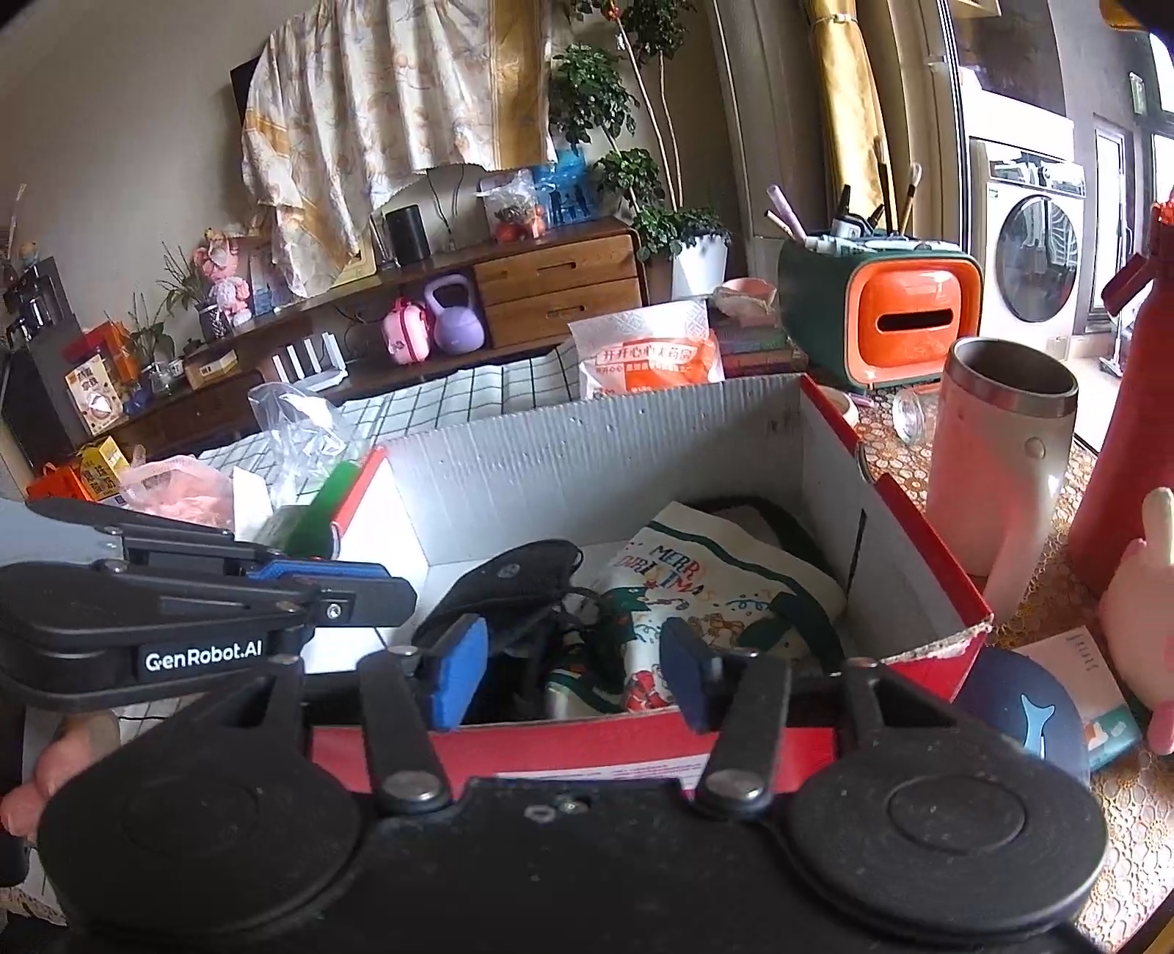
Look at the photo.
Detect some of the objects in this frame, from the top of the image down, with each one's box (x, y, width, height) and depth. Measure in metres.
green potted plant: [550, 0, 180, 302]; 1.521 m
pink rabbit figurine: [193, 230, 59, 97]; 1.584 m
green potted plant: [156, 243, 66, 97]; 1.592 m
purple kettlebell: [423, 274, 62, 81]; 1.633 m
green potted plant: [127, 293, 48, 101]; 1.793 m
white orange plastic packet: [569, 299, 155, 101]; 0.438 m
white tumbler mug: [927, 338, 151, 285]; 0.207 m
red cardboard box: [313, 376, 678, 414]; 0.351 m
white Christmas print bag: [546, 503, 299, 215]; 0.263 m

